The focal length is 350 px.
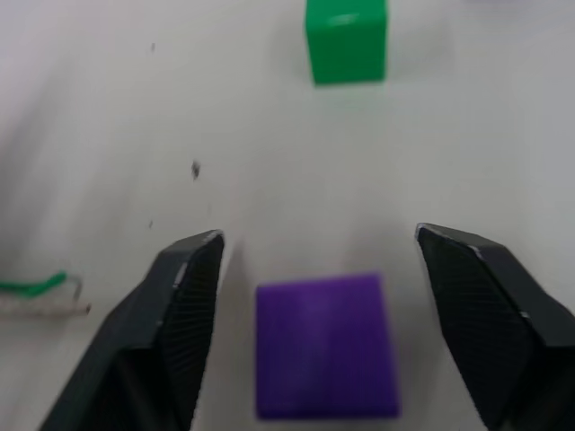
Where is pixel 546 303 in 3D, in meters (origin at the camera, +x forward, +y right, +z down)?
(0.062, 0.046, 0.016)

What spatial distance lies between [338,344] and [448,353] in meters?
0.03

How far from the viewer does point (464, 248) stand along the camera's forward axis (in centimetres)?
7.8

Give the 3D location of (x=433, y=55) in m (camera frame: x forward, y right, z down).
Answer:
(0.139, 0.058, -0.063)

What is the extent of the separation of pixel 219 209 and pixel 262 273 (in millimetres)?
30

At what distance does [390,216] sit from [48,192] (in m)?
0.14

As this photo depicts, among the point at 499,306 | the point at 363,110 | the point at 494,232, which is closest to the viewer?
the point at 499,306

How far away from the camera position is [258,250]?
112 millimetres

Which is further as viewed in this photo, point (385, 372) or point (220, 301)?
point (220, 301)

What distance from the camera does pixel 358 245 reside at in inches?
4.22

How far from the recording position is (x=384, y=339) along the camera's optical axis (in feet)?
0.25

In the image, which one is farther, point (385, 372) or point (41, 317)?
point (41, 317)

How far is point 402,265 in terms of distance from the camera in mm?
101

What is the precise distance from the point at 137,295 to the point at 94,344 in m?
0.01

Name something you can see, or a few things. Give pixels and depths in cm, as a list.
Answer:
- purple block (325, 346): 7.7 cm

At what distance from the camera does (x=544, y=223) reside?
3.95 inches

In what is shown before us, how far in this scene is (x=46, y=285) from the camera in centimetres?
12.0

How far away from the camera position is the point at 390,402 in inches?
2.82
